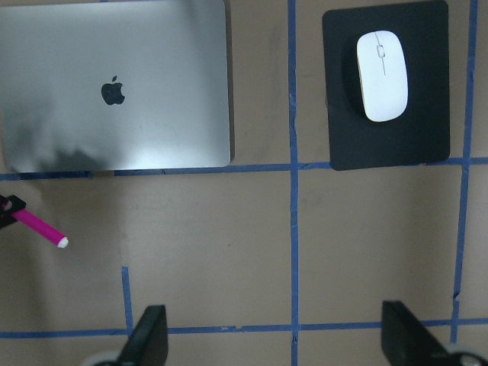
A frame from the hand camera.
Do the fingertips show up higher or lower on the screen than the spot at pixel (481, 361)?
higher
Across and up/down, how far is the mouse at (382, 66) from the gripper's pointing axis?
15.9 centimeters right / 17.2 centimeters up
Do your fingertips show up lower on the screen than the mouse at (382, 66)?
yes
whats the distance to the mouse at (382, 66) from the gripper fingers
approximately 38.7 centimeters
